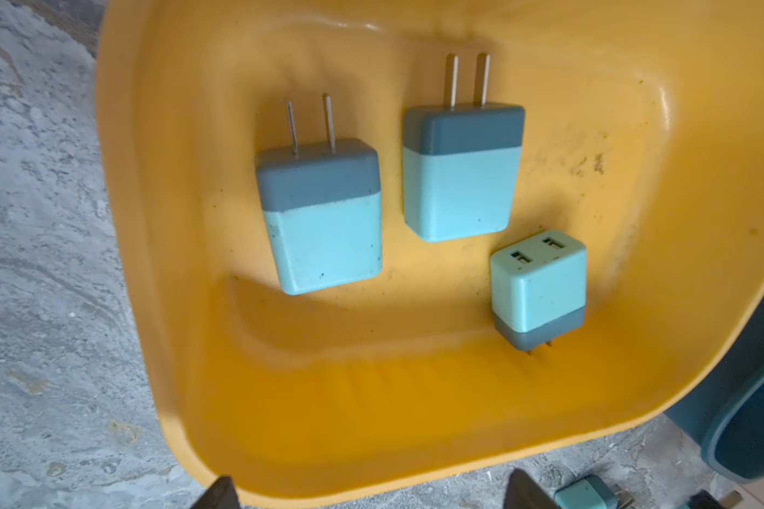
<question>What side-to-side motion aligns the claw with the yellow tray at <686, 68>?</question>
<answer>right: 14.1 cm</answer>
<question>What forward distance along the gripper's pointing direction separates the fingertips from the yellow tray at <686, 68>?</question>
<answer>12.4 cm</answer>
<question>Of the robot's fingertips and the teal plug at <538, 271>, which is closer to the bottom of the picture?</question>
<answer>the robot's fingertips</answer>
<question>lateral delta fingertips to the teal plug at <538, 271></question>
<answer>right: 7.7 cm</answer>
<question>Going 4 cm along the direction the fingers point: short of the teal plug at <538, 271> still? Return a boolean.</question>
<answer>true</answer>
